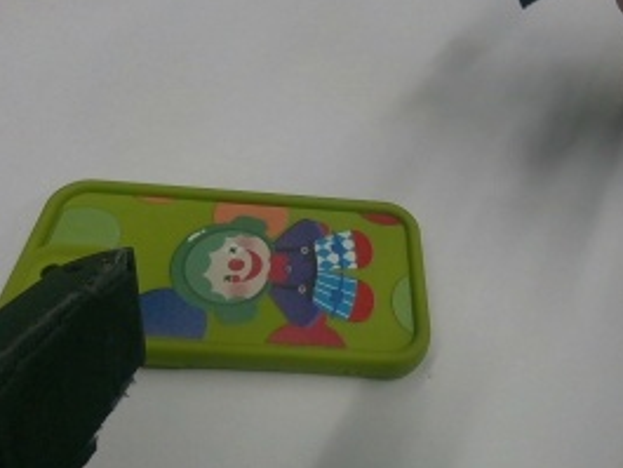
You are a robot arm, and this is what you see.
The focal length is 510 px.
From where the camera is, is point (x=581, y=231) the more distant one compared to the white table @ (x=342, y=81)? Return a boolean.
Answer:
False
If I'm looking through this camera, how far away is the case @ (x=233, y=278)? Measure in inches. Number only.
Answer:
7.7
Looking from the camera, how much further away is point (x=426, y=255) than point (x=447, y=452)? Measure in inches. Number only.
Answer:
2.0
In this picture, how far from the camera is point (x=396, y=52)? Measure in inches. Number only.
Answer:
12.6
